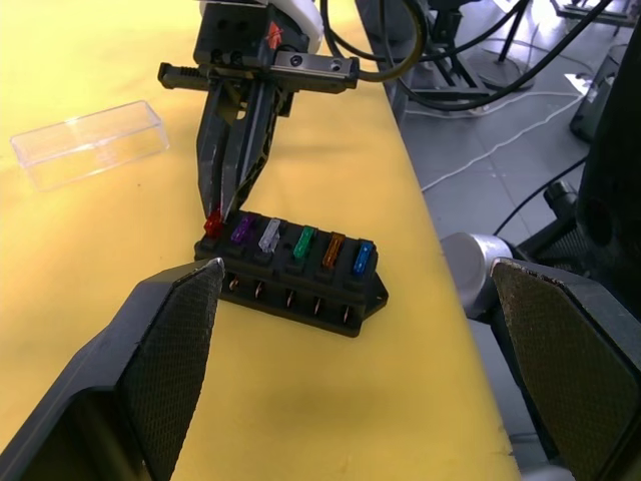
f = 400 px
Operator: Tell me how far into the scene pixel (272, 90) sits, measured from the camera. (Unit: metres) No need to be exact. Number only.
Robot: 0.21
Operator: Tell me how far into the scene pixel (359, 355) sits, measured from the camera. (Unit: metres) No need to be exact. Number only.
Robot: 0.20
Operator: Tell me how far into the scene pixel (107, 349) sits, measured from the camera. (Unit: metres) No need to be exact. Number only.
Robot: 0.06
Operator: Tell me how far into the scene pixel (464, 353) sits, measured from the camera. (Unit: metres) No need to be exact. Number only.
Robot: 0.20
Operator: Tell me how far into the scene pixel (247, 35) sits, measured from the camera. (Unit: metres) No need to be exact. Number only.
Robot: 0.19
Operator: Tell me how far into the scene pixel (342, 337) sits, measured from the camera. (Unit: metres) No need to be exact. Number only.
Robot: 0.21
